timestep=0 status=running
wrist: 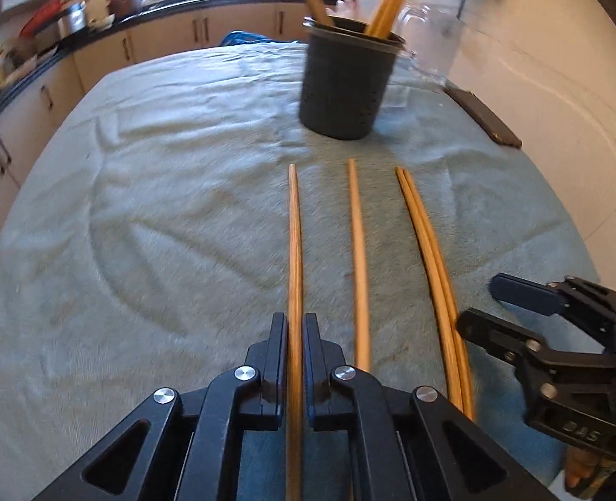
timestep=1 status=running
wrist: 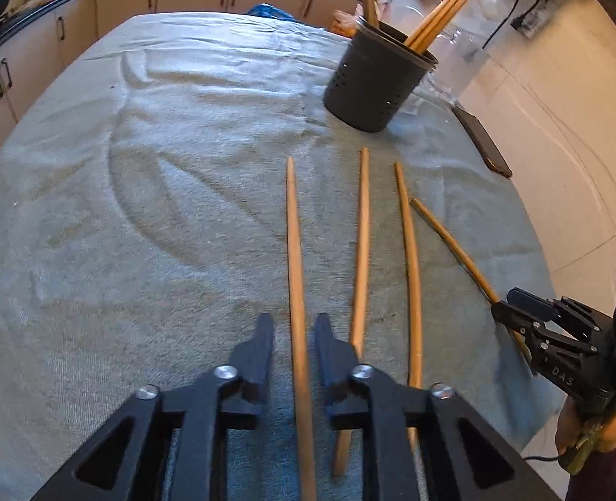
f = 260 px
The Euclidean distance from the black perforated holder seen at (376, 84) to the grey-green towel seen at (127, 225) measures 22 cm.
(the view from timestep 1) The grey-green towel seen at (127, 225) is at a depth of 12 cm.
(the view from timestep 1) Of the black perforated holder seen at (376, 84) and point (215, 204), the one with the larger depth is the black perforated holder seen at (376, 84).
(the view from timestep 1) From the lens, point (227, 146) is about 17 cm away.
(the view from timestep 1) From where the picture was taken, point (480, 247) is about 23 cm away.
